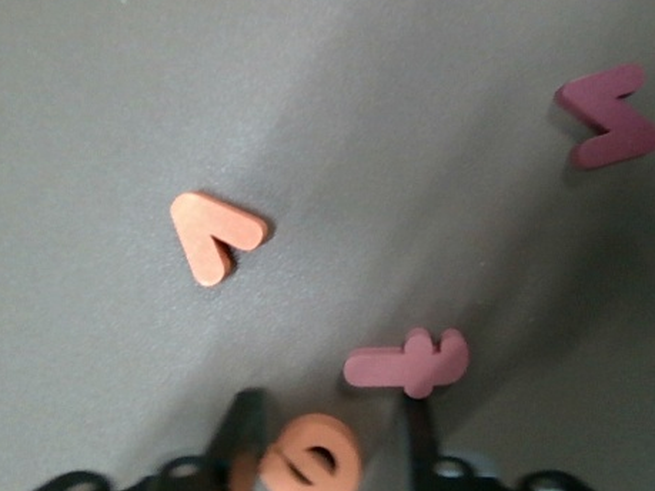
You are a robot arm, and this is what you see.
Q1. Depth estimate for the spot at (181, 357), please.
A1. Approximately 16.1 cm

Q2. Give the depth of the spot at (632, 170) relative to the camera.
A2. Approximately 14.6 cm

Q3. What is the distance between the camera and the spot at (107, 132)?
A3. Approximately 15.7 cm

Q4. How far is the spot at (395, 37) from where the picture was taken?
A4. Approximately 14.8 cm

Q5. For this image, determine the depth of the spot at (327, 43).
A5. Approximately 15.0 cm

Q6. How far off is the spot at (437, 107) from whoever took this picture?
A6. Approximately 14.9 cm

